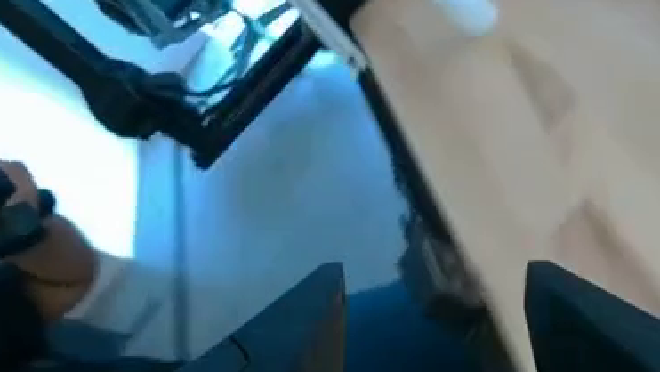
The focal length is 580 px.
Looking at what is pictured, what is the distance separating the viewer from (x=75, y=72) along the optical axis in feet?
2.25

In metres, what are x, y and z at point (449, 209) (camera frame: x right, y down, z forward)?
(0.095, 0.018, 0.447)

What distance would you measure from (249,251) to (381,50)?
1.62 metres

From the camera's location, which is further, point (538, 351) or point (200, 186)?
point (200, 186)

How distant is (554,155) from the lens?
0.40 m

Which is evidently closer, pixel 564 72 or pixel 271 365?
pixel 271 365

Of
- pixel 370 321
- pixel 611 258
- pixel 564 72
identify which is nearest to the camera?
pixel 611 258

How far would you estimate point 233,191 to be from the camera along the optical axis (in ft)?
8.06

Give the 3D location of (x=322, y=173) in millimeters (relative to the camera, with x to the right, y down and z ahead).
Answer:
(-18, -44, 2030)

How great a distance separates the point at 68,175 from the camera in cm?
310.2

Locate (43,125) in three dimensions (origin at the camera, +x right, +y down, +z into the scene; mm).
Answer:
(-1494, -320, 3185)

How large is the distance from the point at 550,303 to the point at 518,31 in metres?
0.44

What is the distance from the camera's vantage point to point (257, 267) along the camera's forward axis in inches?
81.61

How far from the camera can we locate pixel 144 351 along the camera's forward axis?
241.4 cm

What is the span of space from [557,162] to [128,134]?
21.02 inches

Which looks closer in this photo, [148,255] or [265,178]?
[265,178]

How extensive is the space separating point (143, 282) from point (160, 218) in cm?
33.4

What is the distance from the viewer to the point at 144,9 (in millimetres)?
2563

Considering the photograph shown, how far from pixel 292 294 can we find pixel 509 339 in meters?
0.30

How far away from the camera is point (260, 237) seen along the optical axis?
7.034ft

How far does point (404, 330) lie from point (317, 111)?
166.2 centimetres

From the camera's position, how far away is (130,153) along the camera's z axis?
340.2 centimetres

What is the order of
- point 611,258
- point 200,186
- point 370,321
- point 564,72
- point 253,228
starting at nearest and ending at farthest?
point 611,258 → point 564,72 → point 370,321 → point 253,228 → point 200,186
